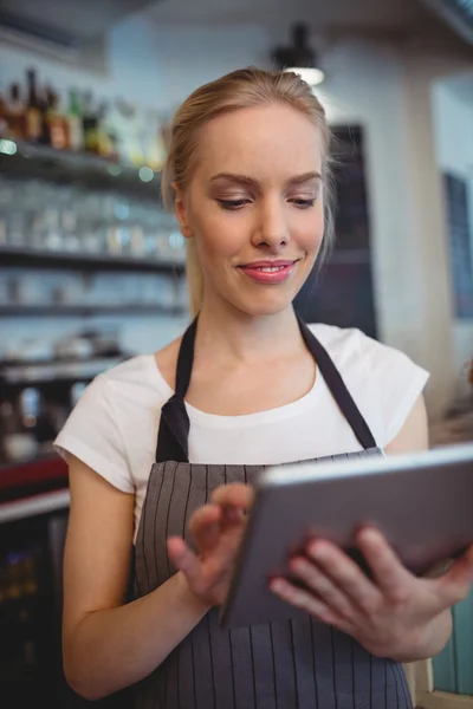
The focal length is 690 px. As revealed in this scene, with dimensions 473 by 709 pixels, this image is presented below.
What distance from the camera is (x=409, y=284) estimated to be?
194 inches

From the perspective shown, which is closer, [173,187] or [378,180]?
[173,187]

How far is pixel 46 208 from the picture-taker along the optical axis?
10.6ft

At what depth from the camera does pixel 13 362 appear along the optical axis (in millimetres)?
3027

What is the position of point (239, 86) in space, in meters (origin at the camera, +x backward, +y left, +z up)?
(-1.01, 0.00, 0.39)

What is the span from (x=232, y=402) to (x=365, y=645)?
407mm

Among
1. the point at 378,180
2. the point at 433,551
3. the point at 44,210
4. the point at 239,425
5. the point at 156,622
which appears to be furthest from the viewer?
the point at 378,180

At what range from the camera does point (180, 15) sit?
4.33m

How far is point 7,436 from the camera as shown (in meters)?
2.79

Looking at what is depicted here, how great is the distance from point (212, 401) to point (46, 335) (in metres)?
2.57

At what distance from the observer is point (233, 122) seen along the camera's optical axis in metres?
0.98

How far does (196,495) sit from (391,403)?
0.33 m

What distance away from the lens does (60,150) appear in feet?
10.0

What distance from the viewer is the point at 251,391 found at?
1.07m

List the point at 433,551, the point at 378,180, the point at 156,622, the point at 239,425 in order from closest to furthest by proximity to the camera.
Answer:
the point at 433,551
the point at 156,622
the point at 239,425
the point at 378,180

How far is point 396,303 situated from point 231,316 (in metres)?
3.94

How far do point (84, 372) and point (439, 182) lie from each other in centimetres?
304

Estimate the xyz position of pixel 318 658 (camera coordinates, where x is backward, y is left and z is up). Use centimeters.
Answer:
(-93, -11, -41)

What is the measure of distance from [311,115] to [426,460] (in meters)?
0.65

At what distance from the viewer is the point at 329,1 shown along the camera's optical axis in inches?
171

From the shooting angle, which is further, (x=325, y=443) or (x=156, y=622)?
(x=325, y=443)

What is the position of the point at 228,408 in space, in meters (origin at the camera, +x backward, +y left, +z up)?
(-1.05, 0.01, -0.08)
